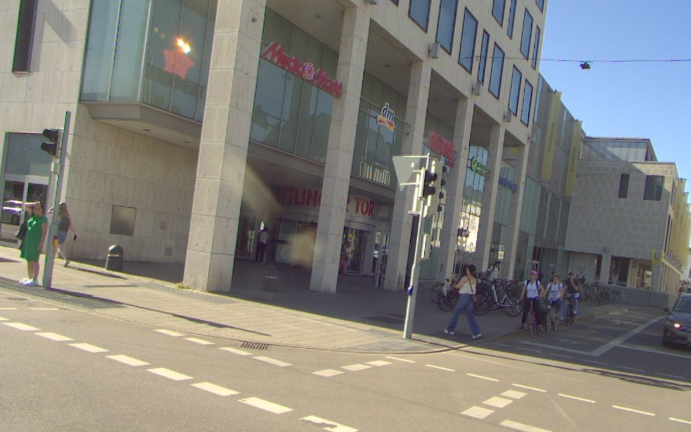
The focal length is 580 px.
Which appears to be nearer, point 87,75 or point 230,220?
point 230,220

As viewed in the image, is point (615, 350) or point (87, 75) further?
point (87, 75)

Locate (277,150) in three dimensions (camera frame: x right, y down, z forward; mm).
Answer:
(-2459, -2309, 21614)

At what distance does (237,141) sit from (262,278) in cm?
762

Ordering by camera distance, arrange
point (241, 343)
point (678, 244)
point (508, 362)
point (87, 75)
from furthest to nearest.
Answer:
point (678, 244) > point (87, 75) > point (508, 362) > point (241, 343)

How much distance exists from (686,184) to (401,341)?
206 feet

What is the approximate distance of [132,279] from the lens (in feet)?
51.4

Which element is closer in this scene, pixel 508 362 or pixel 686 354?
pixel 508 362

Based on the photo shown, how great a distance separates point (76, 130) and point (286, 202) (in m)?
14.0

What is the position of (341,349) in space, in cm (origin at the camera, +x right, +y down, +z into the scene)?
(-5, 218, 967)

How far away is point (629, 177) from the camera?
198ft

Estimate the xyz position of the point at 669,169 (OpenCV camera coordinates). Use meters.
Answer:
(33.41, -4.62, 58.31)

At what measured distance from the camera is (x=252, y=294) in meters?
16.3

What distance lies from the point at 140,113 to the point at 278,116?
563 centimetres

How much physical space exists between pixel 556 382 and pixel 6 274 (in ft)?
40.2

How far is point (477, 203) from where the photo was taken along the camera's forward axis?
129 ft

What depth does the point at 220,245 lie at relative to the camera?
15.0 meters

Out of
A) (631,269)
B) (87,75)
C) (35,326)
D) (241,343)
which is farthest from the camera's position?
(631,269)

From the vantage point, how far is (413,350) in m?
10.5

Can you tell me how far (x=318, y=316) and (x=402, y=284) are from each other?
10.9 meters

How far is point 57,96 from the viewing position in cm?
1827

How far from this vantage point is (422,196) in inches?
451

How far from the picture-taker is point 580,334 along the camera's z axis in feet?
56.7
